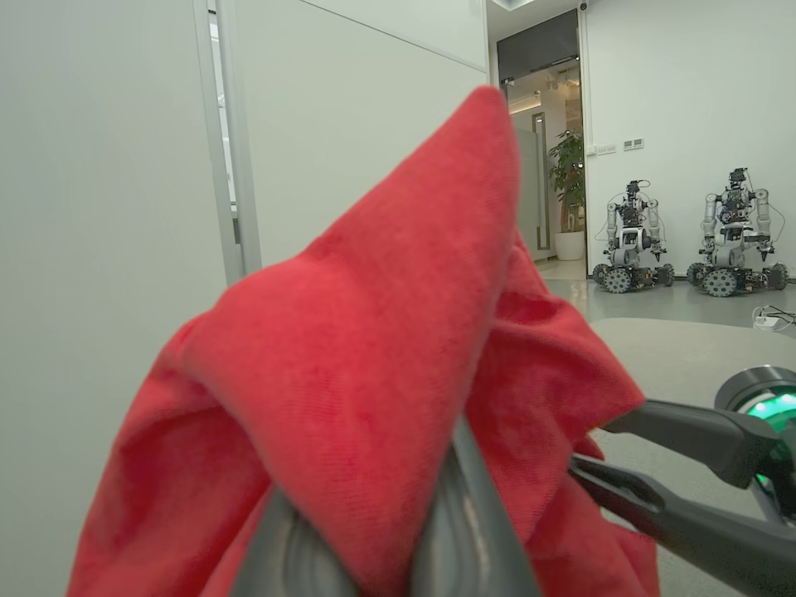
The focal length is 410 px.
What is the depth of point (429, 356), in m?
0.065
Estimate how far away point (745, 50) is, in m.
2.870
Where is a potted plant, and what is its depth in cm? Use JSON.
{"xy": [571, 167], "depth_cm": 448.8}
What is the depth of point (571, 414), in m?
0.087
